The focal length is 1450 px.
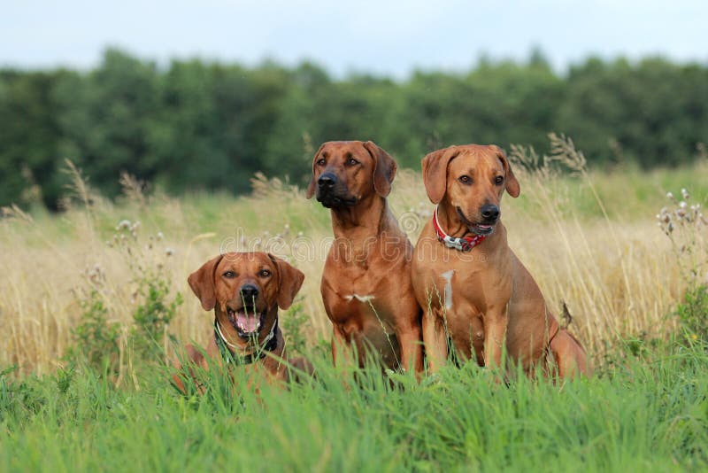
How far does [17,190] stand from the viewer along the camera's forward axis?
6250 cm

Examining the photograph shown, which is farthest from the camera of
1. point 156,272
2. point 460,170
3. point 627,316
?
point 156,272

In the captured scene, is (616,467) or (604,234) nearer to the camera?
(616,467)

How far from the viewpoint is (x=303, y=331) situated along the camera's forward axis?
42.4 feet

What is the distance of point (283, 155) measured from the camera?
224 ft

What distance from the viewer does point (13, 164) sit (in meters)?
64.8

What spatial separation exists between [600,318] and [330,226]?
3.66m

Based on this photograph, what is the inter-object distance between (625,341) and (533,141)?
226 feet

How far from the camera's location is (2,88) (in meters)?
67.2

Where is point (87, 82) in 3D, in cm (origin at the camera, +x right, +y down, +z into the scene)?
(-1221, -703, 6637)

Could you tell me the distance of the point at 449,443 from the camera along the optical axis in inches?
260

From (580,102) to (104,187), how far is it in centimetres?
2787

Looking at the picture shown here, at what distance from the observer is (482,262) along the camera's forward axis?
9.34 meters

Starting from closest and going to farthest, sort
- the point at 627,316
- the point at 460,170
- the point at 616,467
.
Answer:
the point at 616,467
the point at 460,170
the point at 627,316

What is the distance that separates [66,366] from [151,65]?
58734 millimetres

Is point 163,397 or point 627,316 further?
point 627,316

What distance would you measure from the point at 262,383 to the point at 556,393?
146cm

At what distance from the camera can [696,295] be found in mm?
11141

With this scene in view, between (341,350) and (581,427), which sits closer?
(581,427)

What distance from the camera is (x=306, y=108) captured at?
232 ft

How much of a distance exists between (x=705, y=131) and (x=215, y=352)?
6985 cm

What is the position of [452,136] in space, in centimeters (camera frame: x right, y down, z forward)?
(513, -518, 7537)

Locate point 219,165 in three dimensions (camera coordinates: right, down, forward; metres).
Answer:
(-6.40, -3.40, 69.19)
